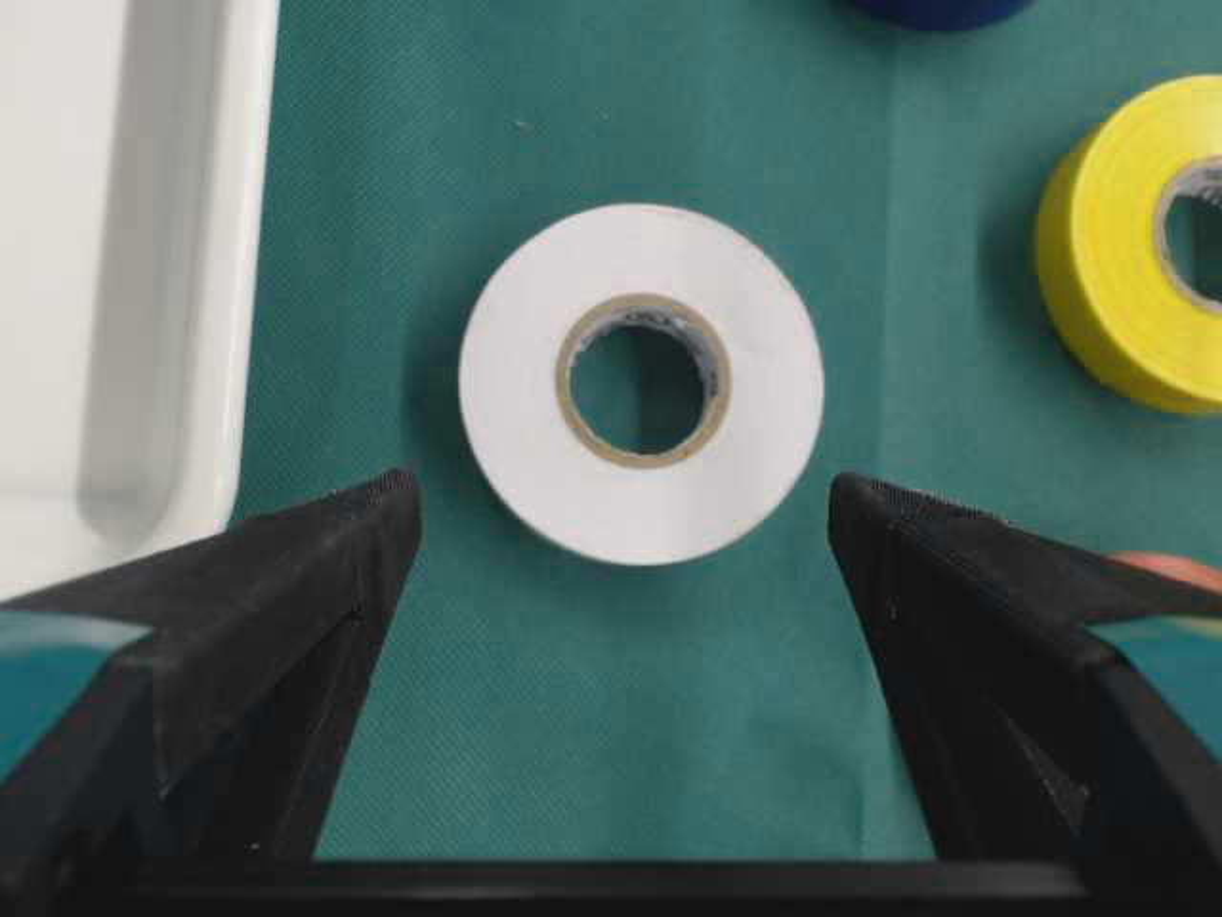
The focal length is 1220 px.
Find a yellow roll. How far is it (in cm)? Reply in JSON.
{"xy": [1108, 268], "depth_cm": 26.5}
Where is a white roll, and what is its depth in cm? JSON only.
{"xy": [774, 409], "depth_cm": 25.5}
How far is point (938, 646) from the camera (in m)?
0.129
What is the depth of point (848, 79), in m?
0.285
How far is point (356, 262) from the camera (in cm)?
26.8
